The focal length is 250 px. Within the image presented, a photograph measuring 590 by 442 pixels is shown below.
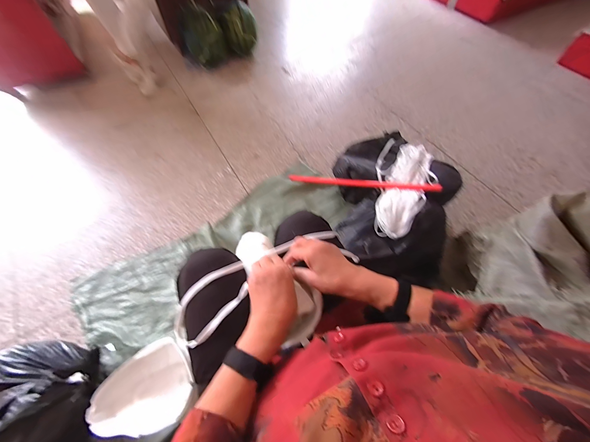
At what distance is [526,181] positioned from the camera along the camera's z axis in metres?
1.191

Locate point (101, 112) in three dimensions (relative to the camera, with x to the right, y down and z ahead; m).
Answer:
(-1.160, -0.648, 1.506)

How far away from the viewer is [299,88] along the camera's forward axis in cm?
157.2

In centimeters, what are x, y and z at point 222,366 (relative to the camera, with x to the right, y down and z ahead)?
(-9.4, 19.0, 32.9)

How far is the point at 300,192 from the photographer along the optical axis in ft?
3.723

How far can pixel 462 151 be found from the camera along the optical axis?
130.4cm

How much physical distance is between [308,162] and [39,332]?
4.013 ft

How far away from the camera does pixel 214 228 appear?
3.462 ft

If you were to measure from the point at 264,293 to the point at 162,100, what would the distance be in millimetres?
1575

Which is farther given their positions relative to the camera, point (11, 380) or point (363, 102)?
point (363, 102)

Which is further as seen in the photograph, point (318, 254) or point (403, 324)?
point (318, 254)

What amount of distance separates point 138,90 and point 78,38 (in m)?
0.887

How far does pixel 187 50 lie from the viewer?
5.314 ft

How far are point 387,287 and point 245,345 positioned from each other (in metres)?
0.221

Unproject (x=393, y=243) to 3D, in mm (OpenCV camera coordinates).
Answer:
(332, 74, 846)

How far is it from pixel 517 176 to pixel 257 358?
1.482 metres

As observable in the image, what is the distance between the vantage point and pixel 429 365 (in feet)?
0.689

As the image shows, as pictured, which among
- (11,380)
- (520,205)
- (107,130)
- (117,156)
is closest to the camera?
(11,380)

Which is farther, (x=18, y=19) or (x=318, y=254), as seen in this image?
(x=18, y=19)

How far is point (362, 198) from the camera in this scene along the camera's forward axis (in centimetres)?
100.7

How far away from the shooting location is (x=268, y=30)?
2.012 metres

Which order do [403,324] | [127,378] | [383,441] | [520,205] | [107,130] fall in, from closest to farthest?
[383,441] < [403,324] < [127,378] < [520,205] < [107,130]

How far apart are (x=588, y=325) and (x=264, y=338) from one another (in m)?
0.759
